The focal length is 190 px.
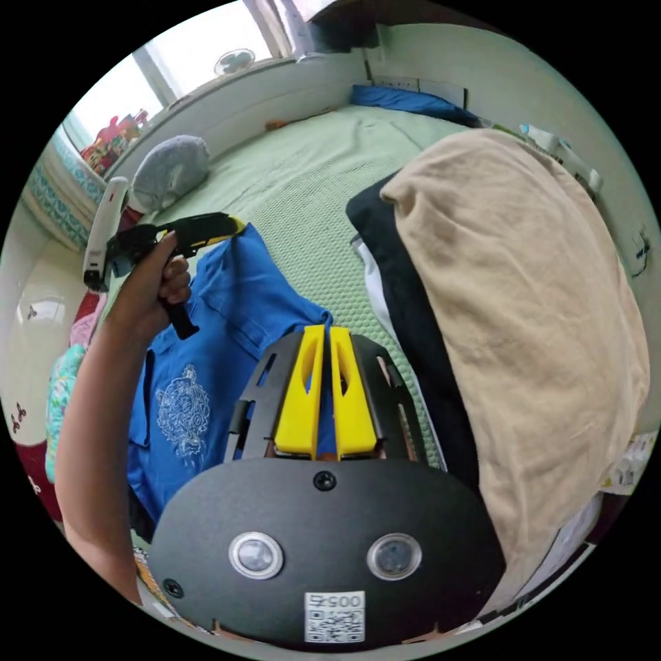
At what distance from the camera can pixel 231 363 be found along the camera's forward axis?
0.234 meters

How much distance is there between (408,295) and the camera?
0.145 m

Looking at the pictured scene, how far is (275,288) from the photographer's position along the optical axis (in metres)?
0.239

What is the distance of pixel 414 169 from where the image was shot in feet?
0.308

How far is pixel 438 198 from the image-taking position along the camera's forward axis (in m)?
0.087

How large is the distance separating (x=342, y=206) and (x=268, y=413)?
322 mm

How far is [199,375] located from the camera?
23.7 centimetres

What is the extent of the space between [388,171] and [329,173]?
124 millimetres

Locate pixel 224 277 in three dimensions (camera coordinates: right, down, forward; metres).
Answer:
(-0.168, -0.088, 0.264)

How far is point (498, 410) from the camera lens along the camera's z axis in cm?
6.7

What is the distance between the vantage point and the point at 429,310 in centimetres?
12.8

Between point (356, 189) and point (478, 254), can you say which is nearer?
point (478, 254)

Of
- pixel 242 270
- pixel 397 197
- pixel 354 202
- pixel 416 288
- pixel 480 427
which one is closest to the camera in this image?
pixel 480 427

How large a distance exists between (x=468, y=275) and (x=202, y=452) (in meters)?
0.341

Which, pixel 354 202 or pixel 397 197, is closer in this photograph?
pixel 397 197

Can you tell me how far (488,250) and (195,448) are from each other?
1.226ft

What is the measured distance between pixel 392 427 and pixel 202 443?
0.910ft

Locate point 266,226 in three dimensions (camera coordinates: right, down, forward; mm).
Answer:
(-119, -194, 306)

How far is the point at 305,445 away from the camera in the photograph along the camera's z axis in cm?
5.9

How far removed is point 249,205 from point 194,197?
0.522 meters

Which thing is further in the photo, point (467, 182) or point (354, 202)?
point (354, 202)

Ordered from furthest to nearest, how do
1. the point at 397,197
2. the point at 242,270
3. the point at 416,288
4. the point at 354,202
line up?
the point at 242,270
the point at 354,202
the point at 416,288
the point at 397,197

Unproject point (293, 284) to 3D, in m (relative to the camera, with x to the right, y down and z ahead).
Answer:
(-0.052, -0.067, 0.249)
